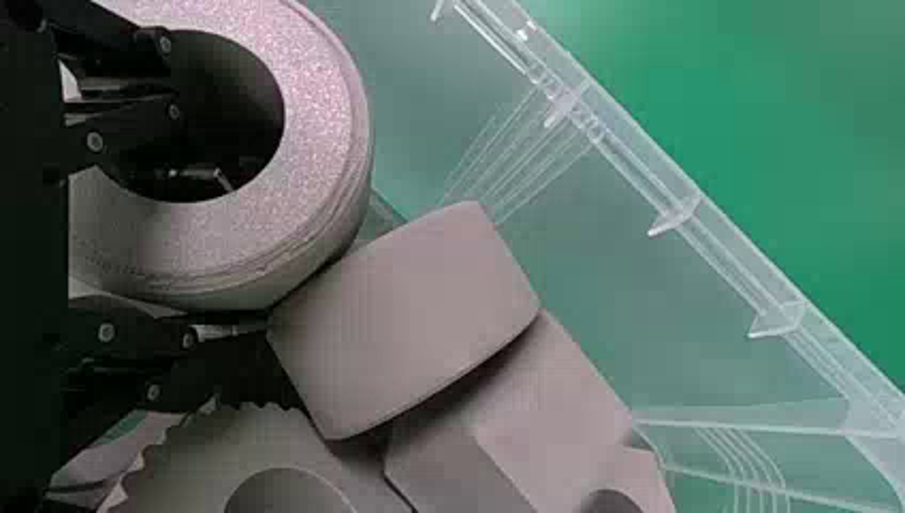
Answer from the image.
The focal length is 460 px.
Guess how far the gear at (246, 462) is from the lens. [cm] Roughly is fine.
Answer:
14 centimetres
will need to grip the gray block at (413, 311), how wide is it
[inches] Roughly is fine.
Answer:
2 inches
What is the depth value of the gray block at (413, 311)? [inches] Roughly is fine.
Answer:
6 inches
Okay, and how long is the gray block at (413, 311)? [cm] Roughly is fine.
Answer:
9 centimetres
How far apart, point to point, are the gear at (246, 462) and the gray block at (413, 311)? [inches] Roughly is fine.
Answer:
3 inches
